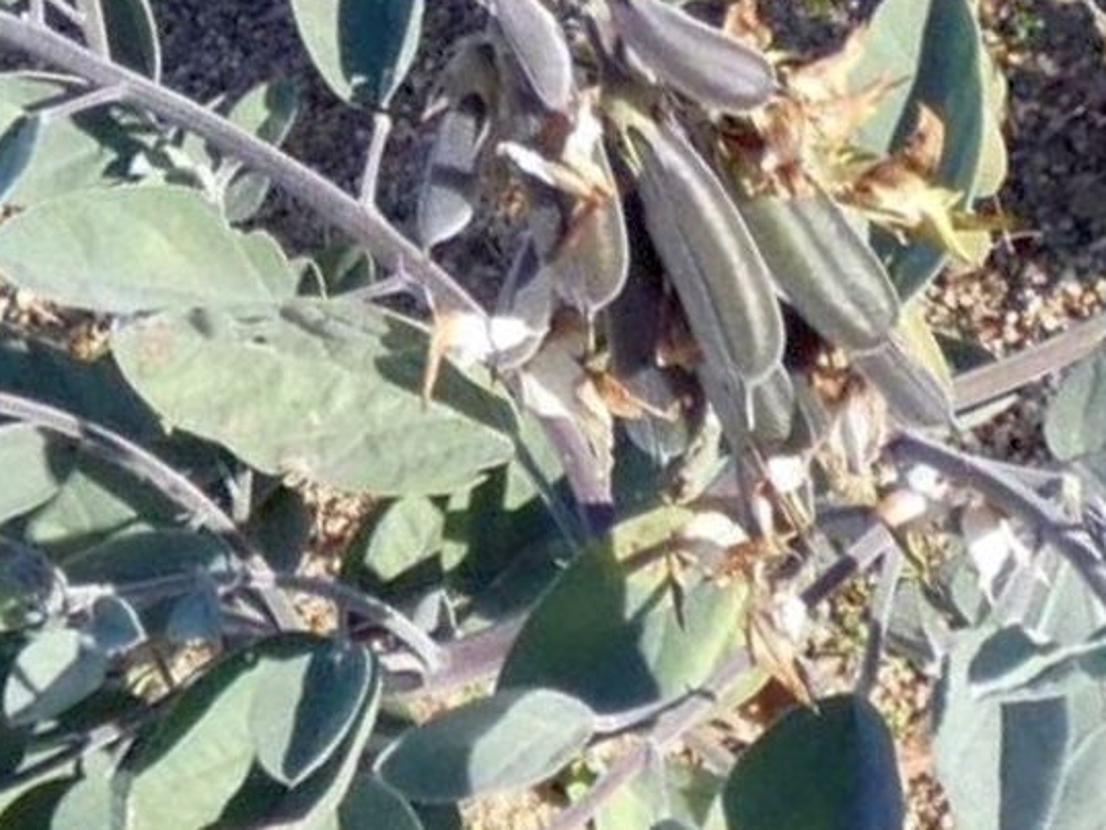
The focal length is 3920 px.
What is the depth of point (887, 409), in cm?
58.9
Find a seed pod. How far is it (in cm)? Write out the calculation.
Position in the image: (708, 255)
Opposite edges: (646, 126), (763, 372)
Size in the image = √((763 - 646)² + (372 - 126)²) = 272 px
Real size ≈ 3.7 cm
Distance from the camera = focal length × real size / size in the image = 3920 × 3.7 / 272 = 53.3 cm
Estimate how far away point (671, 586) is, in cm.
62.4
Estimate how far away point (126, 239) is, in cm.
61.0
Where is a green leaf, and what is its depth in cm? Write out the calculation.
Position in the image: (321, 397)
Opposite edges: (116, 344), (510, 444)
Size in the image = √((510 - 116)² + (444 - 344)²) = 406 px
Real size ≈ 6.3 cm
Distance from the camera = focal length × real size / size in the image = 3920 × 6.3 / 406 = 60.8 cm
